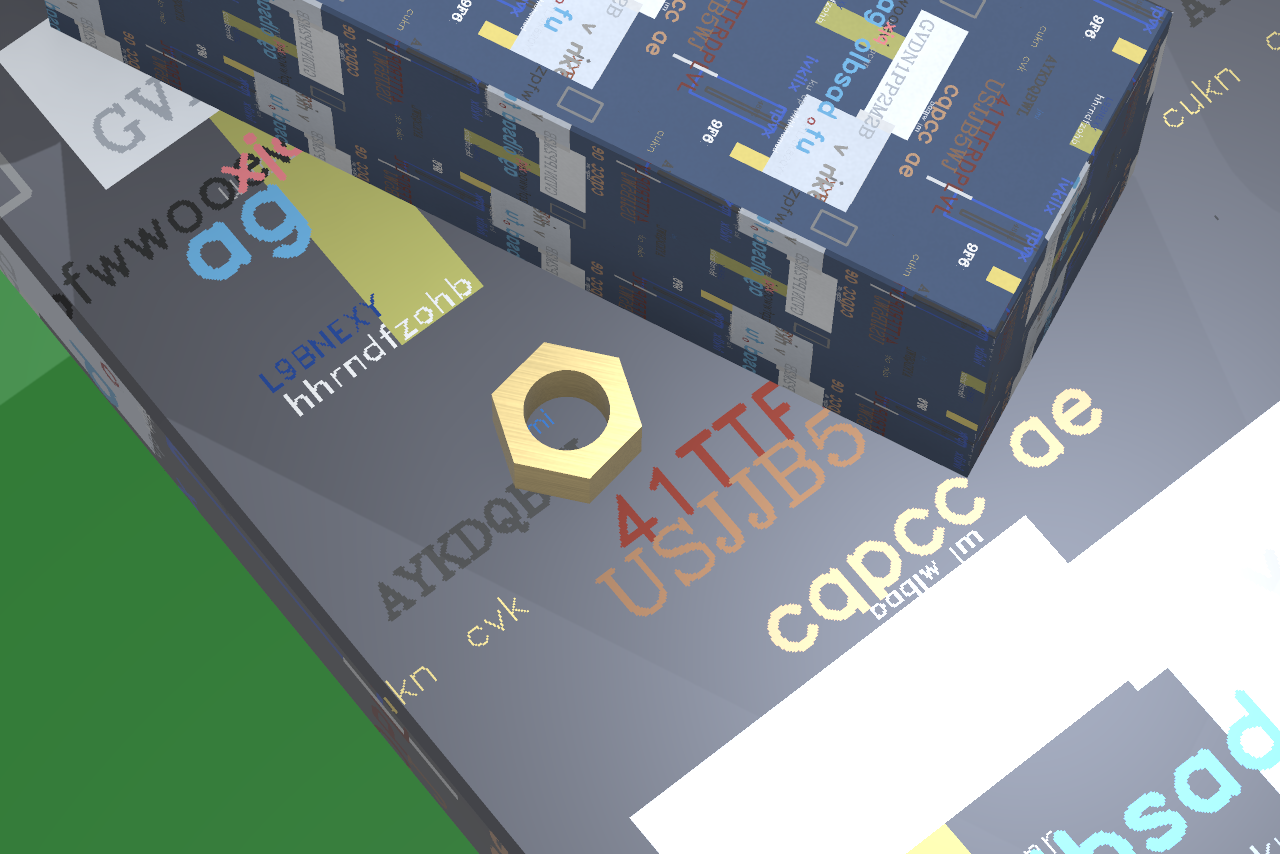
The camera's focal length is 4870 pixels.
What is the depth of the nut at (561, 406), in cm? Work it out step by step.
Actual span ≈ 3.1 cm
Edges: (541, 345), (592, 500)
Apparent span = √((592 - 541)² + (500 - 345)²) = 163 px
Depth = focal length · actual span / apparent span = 4870 · 3.1 / 163 = 92.6 cm
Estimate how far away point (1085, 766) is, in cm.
92.3
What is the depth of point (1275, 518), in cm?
94.2
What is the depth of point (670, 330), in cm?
95.3
